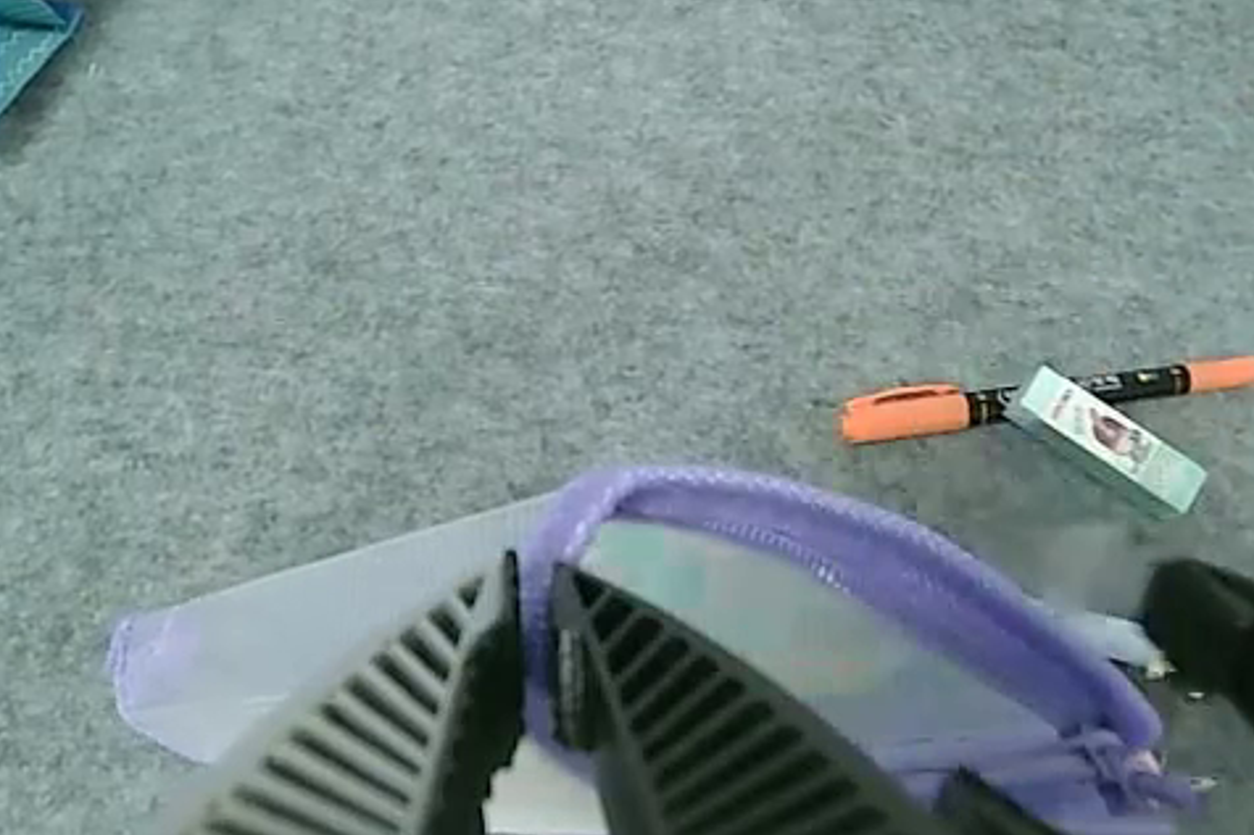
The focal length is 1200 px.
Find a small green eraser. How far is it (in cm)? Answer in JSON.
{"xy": [1052, 409], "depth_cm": 30.7}
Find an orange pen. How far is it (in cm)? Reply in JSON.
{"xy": [912, 409], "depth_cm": 30.6}
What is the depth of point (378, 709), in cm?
10.6
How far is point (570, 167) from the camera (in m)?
0.338
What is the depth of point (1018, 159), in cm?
35.0
